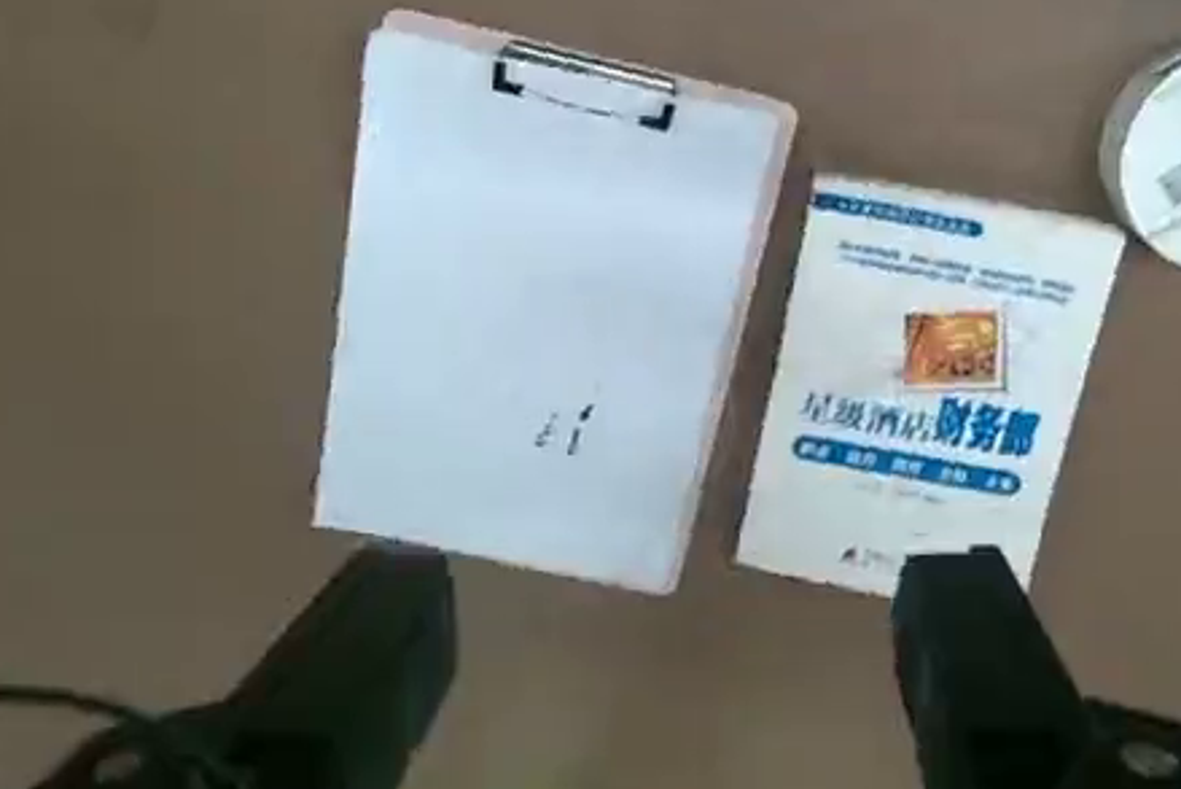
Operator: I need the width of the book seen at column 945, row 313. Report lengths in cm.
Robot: 16.8 cm.
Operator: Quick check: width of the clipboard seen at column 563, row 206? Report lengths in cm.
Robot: 22.1 cm.
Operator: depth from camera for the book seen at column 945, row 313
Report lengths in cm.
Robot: 56.9 cm.
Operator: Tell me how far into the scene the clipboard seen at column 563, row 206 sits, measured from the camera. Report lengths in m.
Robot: 0.562 m.
